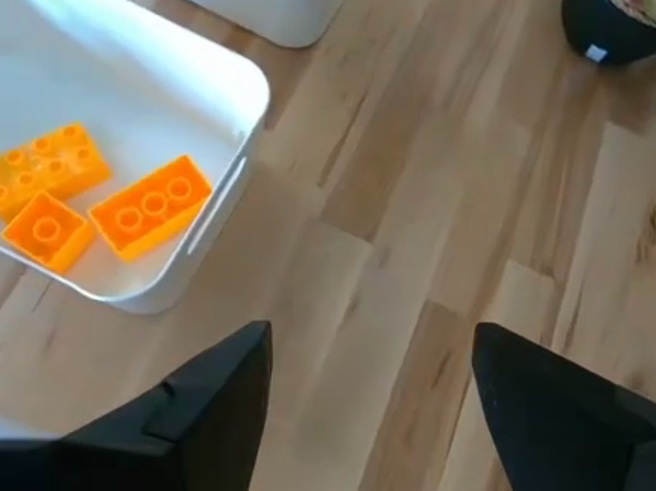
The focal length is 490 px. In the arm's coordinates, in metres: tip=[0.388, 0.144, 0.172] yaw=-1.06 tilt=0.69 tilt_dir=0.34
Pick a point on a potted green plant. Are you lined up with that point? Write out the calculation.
Potted green plant: at (635, 18)
Spot straight below the gripper: (313, 398)
Offset right in the image ≈ 0.211 m
Offset up in the image ≈ 0.244 m
Image right, in the arm's axes = (cos(yaw), sin(yaw)) = (cos(-1.06), sin(-1.06)) = (0.489, -0.872)
Image up, in the arm's axes = (-sin(yaw), cos(yaw)) = (0.872, 0.489)
Move = offset right × image right + offset up × image up = 0.211 × (0.489, -0.872) + 0.244 × (0.872, 0.489) = (0.316, -0.065) m
Goal = tip + move = (0.388, 0.144) + (0.316, -0.065) = (0.704, 0.079) m
Distance to move = √(0.316² + (-0.065)²) = 0.323 m
Lined up (within 0.02 m)? 0.323 ≥ 0.02, so no
